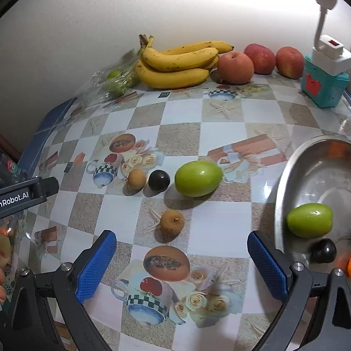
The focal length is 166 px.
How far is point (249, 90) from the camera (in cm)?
25.1
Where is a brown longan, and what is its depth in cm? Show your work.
Location: (172, 221)
Edge pixels: (160, 219), (183, 227)
Apparent size = √((183 − 160)² + (227 − 219)²) = 24 px
True size ≈ 2.5 cm
Depth = focal length × true size ÷ apparent size = 166 × 2.5 ÷ 24 = 17.3 cm
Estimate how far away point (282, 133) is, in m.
0.198
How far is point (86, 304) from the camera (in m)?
0.157
